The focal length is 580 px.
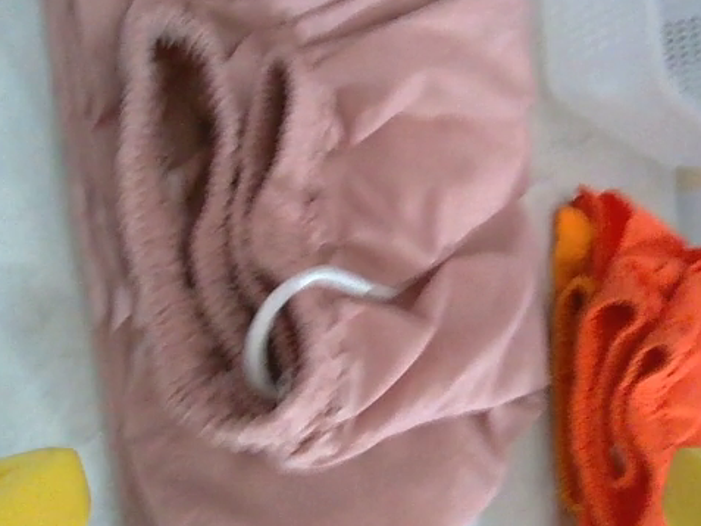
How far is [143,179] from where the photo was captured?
0.627 ft

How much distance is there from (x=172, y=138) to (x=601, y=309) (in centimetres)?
31.3

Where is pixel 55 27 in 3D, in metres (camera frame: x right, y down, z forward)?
(-0.109, -0.087, 0.216)

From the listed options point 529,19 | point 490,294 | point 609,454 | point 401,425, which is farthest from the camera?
point 529,19

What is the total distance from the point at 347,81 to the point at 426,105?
0.04 m

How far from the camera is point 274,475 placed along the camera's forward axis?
0.23 meters

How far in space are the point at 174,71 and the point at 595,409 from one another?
1.134ft

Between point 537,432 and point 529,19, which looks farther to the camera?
point 529,19

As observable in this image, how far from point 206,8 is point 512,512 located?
34.8cm

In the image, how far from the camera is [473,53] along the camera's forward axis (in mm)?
278

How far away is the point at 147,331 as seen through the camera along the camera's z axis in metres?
0.19

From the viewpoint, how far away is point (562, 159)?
0.49m

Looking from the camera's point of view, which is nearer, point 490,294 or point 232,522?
point 232,522

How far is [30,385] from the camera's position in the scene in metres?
0.20

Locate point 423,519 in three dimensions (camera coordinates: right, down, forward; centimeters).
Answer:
(3.5, 12.2, 27.3)

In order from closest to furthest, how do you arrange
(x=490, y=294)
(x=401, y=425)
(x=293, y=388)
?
1. (x=293, y=388)
2. (x=401, y=425)
3. (x=490, y=294)

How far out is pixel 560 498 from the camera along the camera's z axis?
0.42 meters

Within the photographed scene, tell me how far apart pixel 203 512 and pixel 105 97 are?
0.15 m

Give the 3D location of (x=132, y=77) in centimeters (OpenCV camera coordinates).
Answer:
(-7.0, -6.0, 18.8)

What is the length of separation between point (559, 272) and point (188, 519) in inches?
13.46

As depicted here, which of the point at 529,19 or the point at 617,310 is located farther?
the point at 529,19

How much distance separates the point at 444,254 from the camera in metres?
0.29

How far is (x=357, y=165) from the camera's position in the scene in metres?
0.27
